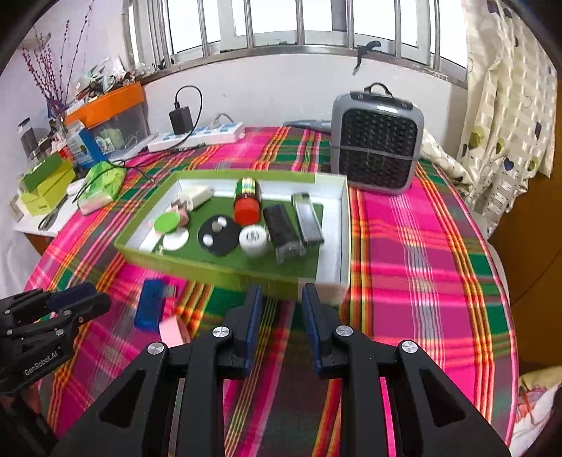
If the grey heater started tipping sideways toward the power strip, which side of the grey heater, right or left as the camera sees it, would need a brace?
left

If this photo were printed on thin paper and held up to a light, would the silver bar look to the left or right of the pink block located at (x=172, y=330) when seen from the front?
right

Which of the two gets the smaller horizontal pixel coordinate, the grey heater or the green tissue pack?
the green tissue pack

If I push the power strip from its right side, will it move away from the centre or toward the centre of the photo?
away from the centre

